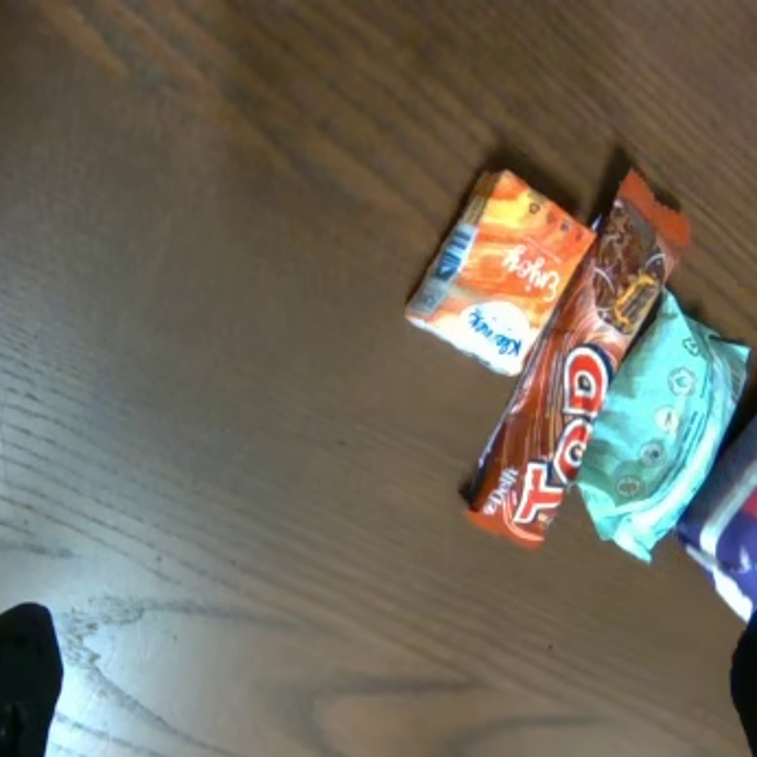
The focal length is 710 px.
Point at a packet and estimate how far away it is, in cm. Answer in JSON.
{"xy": [530, 460], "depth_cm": 33.3}
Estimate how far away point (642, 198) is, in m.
0.319
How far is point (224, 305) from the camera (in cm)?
29.4
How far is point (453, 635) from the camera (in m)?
0.369
